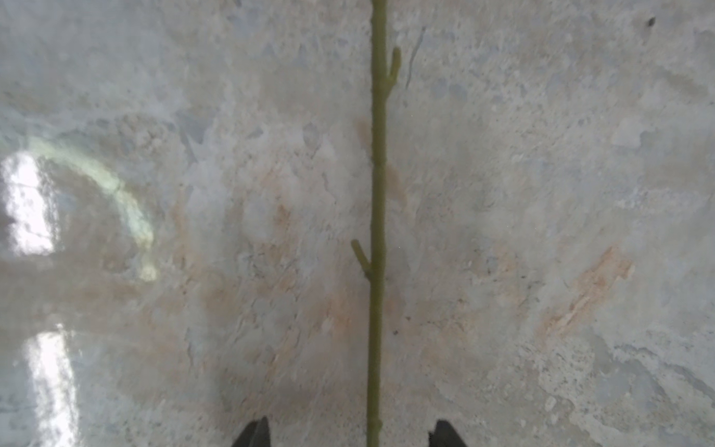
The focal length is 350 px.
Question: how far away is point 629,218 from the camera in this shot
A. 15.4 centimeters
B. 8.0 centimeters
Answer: A

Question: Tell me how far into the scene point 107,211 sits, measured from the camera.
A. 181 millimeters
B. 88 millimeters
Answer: B

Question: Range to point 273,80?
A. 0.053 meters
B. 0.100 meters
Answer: B

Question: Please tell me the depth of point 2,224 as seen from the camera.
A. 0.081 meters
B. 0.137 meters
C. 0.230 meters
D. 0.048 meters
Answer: A

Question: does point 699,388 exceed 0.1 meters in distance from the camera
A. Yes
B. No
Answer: A

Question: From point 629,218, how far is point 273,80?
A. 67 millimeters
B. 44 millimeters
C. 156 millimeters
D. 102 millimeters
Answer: C

